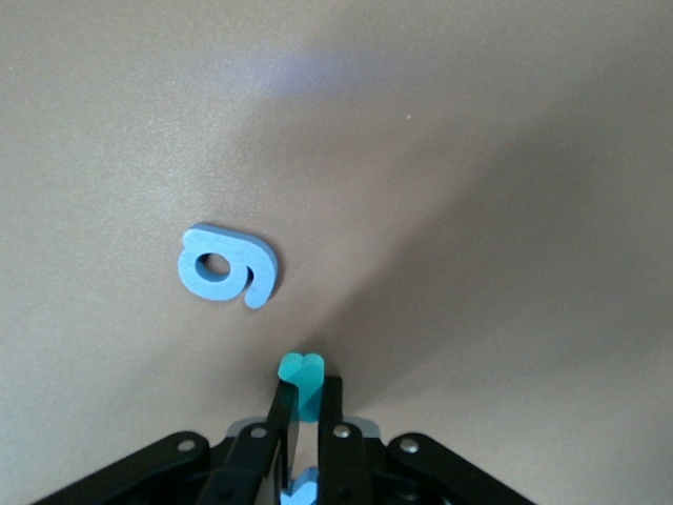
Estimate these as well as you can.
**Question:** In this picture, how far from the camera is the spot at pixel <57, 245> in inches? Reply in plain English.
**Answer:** Maybe 5.6 inches.

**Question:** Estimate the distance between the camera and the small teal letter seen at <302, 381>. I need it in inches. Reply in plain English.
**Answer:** I'd say 5.8 inches.

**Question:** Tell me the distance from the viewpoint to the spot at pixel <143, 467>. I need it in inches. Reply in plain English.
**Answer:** Around 4.0 inches.

